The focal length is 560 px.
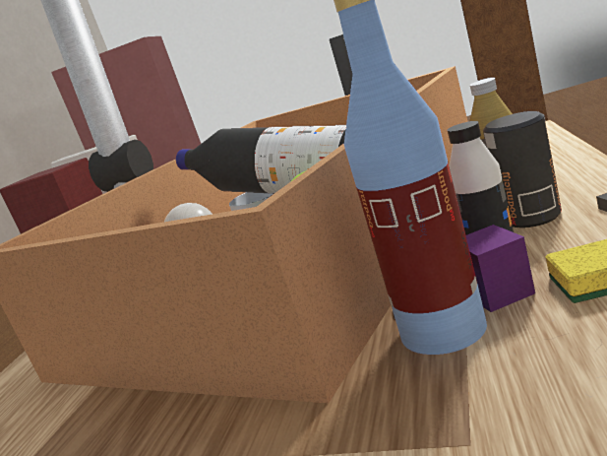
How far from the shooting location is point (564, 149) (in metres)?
0.881

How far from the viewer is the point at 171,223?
17.99 inches

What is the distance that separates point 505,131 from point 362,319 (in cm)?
27.1

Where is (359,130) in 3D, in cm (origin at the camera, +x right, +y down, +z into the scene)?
(4.3, -7.4, 42.4)

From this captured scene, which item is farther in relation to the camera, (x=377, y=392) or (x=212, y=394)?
(x=212, y=394)

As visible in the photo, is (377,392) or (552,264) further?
(552,264)

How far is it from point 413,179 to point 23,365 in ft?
1.952

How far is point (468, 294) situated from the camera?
0.459 meters

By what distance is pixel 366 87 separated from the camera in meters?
0.419

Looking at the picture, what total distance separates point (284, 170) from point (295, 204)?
25.2 cm

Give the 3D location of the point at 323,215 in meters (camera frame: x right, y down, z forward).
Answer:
(0.017, -0.011, 0.477)

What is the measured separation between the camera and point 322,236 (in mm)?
471

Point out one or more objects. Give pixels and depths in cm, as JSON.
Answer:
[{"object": "can", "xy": [525, 167], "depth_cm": 62.1}, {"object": "bottle", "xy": [476, 180], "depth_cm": 53.8}, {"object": "block", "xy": [500, 267], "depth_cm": 49.5}]

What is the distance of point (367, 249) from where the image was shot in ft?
1.779

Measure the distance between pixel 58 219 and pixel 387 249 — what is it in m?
0.448

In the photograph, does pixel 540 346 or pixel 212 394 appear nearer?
pixel 540 346

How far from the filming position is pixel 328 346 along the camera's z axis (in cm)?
46.0

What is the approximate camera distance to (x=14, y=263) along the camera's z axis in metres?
0.582
